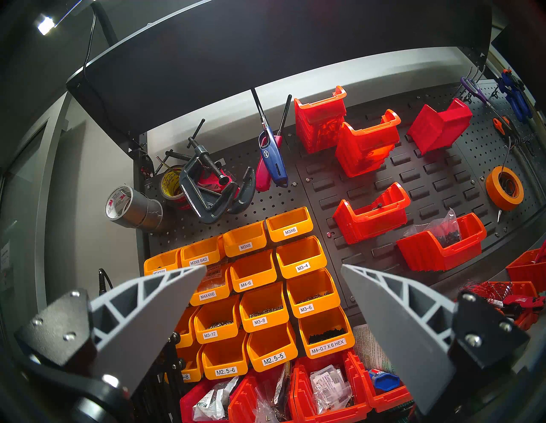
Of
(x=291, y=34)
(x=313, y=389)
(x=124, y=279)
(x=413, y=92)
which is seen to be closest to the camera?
(x=313, y=389)

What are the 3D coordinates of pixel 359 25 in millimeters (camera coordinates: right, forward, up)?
(251, 495, 540)

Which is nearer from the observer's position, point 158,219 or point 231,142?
point 158,219

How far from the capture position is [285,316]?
14.89 inches

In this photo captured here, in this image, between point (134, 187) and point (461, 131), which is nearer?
point (461, 131)

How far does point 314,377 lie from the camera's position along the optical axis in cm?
32.9

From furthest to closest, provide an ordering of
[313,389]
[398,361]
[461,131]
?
[461,131]
[313,389]
[398,361]

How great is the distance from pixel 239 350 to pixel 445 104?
88.7cm

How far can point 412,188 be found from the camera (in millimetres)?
486

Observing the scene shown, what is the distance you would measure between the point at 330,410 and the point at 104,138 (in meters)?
1.31

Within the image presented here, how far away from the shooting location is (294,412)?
244 mm

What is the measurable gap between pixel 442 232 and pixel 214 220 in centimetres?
43.0

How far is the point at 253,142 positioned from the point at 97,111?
1.526 ft

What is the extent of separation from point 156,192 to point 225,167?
0.23 metres

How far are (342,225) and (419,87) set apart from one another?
28.15 inches

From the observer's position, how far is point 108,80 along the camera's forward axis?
0.45 metres

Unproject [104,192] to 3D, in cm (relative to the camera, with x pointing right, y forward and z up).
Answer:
(-71.6, 79.2, 8.5)

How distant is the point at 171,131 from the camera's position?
828 mm

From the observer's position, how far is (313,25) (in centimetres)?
48.1

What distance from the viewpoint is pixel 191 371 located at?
37.1 centimetres

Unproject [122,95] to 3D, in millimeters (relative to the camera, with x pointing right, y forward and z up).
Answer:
(-426, 506, 331)

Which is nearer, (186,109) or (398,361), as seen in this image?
(398,361)

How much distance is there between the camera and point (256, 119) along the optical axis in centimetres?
77.0
